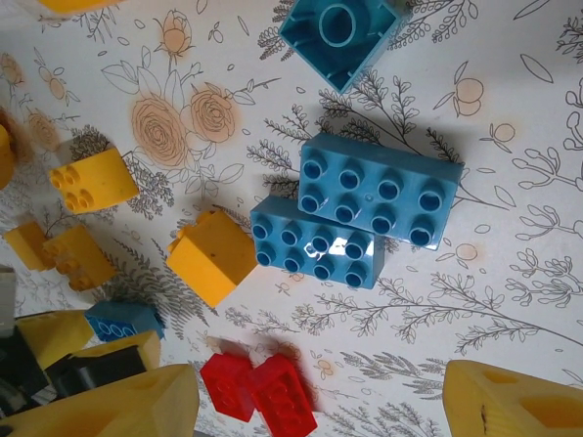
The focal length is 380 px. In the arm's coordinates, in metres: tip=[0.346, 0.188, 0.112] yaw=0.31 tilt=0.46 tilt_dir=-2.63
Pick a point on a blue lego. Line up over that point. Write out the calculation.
Blue lego: at (389, 193)
Going straight down, the gripper lands at: (403, 231)
Error right in the picture ≈ -0.007 m
Error up in the picture ≈ 0.016 m
Picture right, in the arm's axes = (cos(yaw), sin(yaw)) = (cos(0.31), sin(0.31)) = (0.952, 0.305)
Picture up, in the arm's axes = (-sin(yaw), cos(yaw)) = (-0.305, 0.952)
Move = error right × picture right + error up × picture up = -0.007 × (0.952, 0.305) + 0.016 × (-0.305, 0.952) = (-0.012, 0.013) m
Goal = tip + move = (0.346, 0.188) + (-0.012, 0.013) = (0.334, 0.201) m
Length of the move = √((-0.012)² + 0.013²) = 0.018 m
Lined up already (within 0.02 m)? 0.018 < 0.02, so yes
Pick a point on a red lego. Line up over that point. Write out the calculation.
Red lego: at (275, 386)
Going straight down, the gripper lands at: (403, 231)
Error right in the picture ≈ -0.072 m
Error up in the picture ≈ -0.137 m
Picture right, in the arm's axes = (cos(yaw), sin(yaw)) = (cos(0.31), sin(0.31)) = (0.952, 0.305)
Picture up, in the arm's axes = (-sin(yaw), cos(yaw)) = (-0.305, 0.952)
Move = error right × picture right + error up × picture up = -0.072 × (0.952, 0.305) + (-0.137) × (-0.305, 0.952) = (-0.027, -0.152) m
Goal = tip + move = (0.346, 0.188) + (-0.027, -0.152) = (0.319, 0.036) m
Length of the move = √((-0.027)² + (-0.152)²) = 0.154 m
Lined up already (within 0.02 m)? 0.154 ≥ 0.02, so no
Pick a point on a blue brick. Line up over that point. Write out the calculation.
Blue brick: at (296, 241)
Going straight down, the gripper lands at: (403, 231)
Error right in the picture ≈ -0.048 m
Error up in the picture ≈ -0.015 m
Picture right, in the arm's axes = (cos(yaw), sin(yaw)) = (cos(0.31), sin(0.31)) = (0.952, 0.305)
Picture up, in the arm's axes = (-sin(yaw), cos(yaw)) = (-0.305, 0.952)
Move = error right × picture right + error up × picture up = -0.048 × (0.952, 0.305) + (-0.015) × (-0.305, 0.952) = (-0.041, -0.029) m
Goal = tip + move = (0.346, 0.188) + (-0.041, -0.029) = (0.305, 0.159) m
Length of the move = √((-0.041)² + (-0.029)²) = 0.050 m
Lined up already (within 0.02 m)? 0.050 ≥ 0.02, so no
